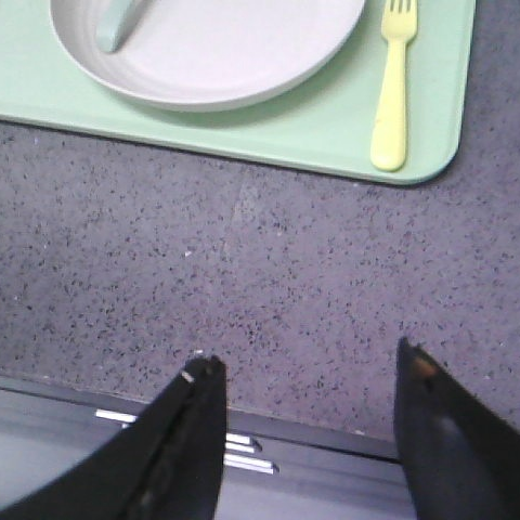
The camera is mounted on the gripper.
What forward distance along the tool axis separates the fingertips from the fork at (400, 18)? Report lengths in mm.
approx. 332 mm

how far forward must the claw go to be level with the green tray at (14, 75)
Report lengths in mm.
approx. 310 mm

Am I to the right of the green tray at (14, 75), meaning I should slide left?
yep

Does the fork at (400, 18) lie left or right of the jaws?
right

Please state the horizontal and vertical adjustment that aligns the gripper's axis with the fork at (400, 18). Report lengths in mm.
right 71 mm, up 90 mm

